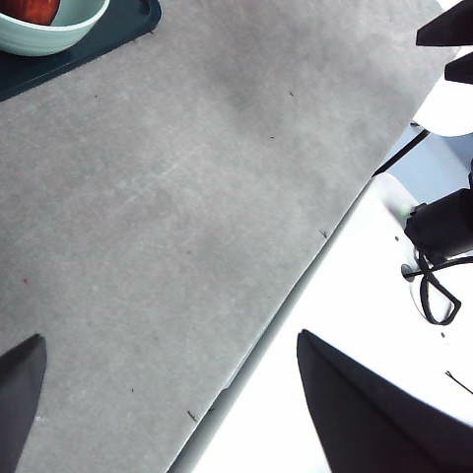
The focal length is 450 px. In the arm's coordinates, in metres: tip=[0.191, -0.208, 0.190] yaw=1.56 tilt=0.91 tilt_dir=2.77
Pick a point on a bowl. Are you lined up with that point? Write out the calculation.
Bowl: at (6, 33)
Spot straight below the gripper: (53, 411)
Error right in the image ≈ -0.067 m
Error up in the image ≈ 0.224 m
Image right, in the arm's axes = (cos(yaw), sin(yaw)) = (cos(1.56), sin(1.56)) = (0.011, 1.000)
Image up, in the arm's axes = (-sin(yaw), cos(yaw)) = (-1.000, 0.011)
Move = error right · image right + error up · image up = -0.067 · (0.011, 1.000) + 0.224 · (-1.000, 0.011) = (-0.225, -0.065) m
New position = tip + move = (0.191, -0.208) + (-0.225, -0.065) = (-0.034, -0.273) m
Distance to move = √((-0.225)² + (-0.065)²) = 0.234 m
Lined up (within 0.02 m)? 0.234 ≥ 0.02, so no
